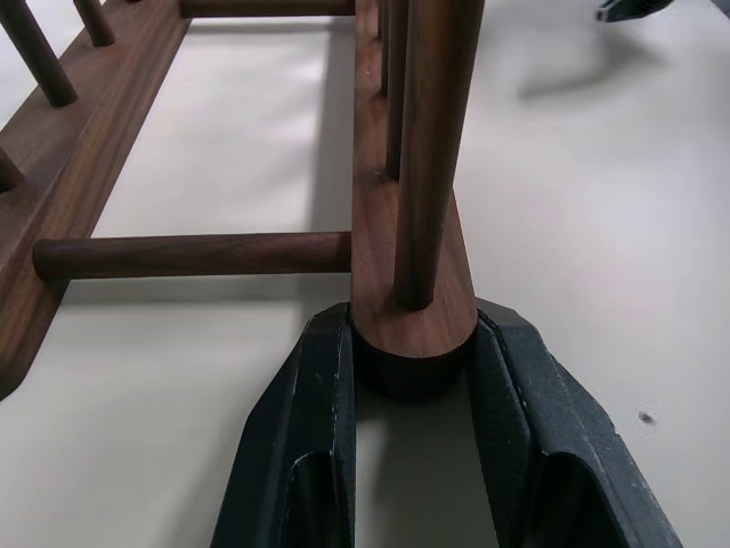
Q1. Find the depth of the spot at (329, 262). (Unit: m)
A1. 0.10 meters

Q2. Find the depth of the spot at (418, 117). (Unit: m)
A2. 0.06 meters

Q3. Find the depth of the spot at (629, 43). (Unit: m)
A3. 0.20 meters

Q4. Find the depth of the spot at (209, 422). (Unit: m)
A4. 0.09 meters

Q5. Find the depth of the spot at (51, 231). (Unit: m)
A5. 0.11 meters

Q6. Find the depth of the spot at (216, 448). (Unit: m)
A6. 0.09 meters

